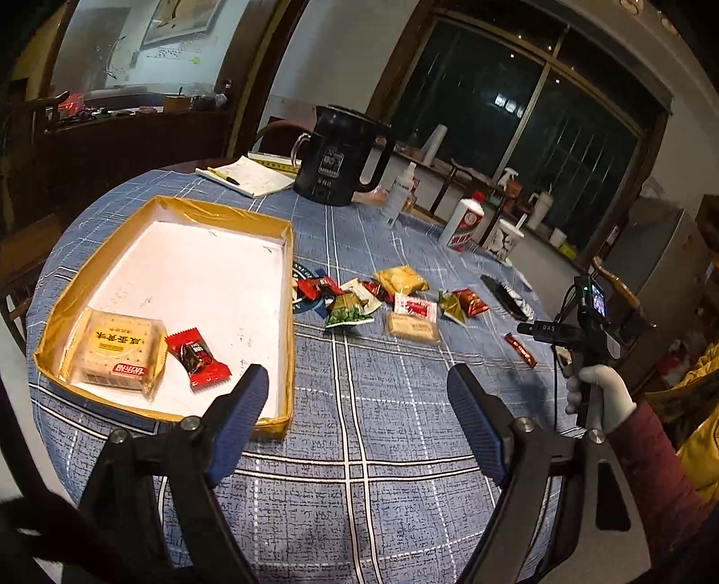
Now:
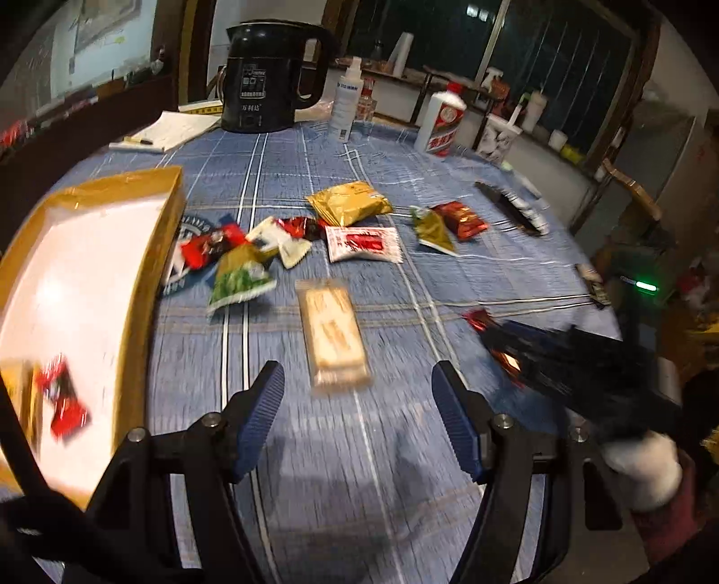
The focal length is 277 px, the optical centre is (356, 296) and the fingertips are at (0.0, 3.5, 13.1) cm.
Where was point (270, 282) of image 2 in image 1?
[369, 319]
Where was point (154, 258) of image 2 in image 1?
[289, 284]
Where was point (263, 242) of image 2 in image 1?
[356, 294]
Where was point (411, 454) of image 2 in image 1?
[440, 427]
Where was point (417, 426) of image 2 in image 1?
[443, 413]
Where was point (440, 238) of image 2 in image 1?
[456, 313]
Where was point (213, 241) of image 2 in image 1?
[321, 284]
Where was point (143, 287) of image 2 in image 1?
[288, 302]
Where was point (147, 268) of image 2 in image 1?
[288, 290]
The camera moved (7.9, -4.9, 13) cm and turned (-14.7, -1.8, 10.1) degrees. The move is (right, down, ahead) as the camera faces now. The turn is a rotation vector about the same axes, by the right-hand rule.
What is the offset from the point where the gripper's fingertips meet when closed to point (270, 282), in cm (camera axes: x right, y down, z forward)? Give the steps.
Match in image 1: (369, 319)
Lens distortion: small
Without the rotation = (369, 319) rotated by (14.7, 1.8, -10.1) degrees = (376, 244)
Disparity in x = 376 − 270 = 106 px
Pixels from centre = 376 − 356 = 20 px
Depth = (focal length × move right − pixels from centre × move ahead) ÷ disparity = (277 × 7.9 − 20 × 13) ÷ 106 = (2188.3 − 260) ÷ 106 = 1928.3 ÷ 106 = 18.2 cm
Right of the camera ≈ -5.8 cm
Down from the camera ≈ -0.9 cm
From the fingertips = (right, down, depth) − fingertips = (-5.8, -0.9, 18.2) − (0.0, 3.5, 13.1) = (-5.8, -4.4, 5.1) cm
Would the fingertips close on that exact spot? no
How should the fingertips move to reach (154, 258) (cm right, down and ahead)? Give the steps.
Match in image 1: (289, 284)
Lens distortion: too large to triangulate
Depth ≈ 16.9 cm
Right of the camera ≈ -15.4 cm
Down from the camera ≈ -2.9 cm
From the fingertips = (right, down, depth) − fingertips = (-15.4, -2.9, 16.9) − (0.0, 3.5, 13.1) = (-15.4, -6.4, 3.8) cm
Would the fingertips close on that exact spot? no
